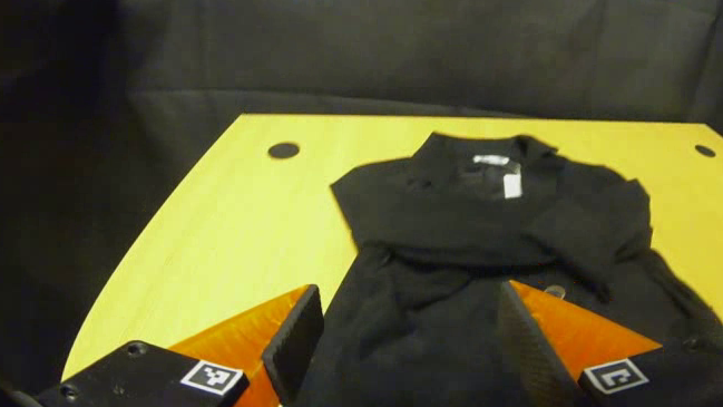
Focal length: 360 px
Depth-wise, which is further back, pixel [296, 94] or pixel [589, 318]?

pixel [296, 94]

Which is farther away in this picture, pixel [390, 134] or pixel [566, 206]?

pixel [390, 134]

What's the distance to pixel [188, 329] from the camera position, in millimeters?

280

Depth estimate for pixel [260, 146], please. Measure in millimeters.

535

